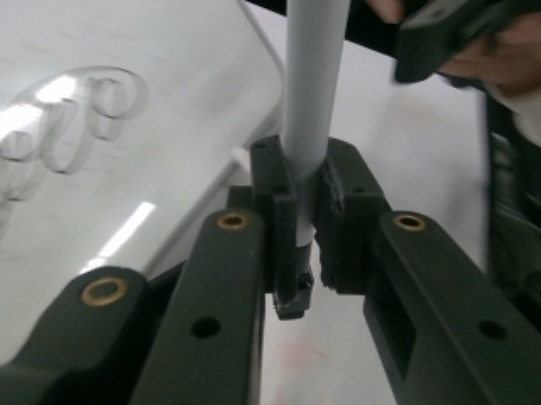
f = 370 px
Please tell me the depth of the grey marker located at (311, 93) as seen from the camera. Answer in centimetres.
~8.9 centimetres

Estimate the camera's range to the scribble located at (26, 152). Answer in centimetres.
~16.3 centimetres

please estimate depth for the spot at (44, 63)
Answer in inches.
~6.9 inches

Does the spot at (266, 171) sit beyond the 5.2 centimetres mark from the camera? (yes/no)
yes

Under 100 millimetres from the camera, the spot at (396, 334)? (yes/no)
yes

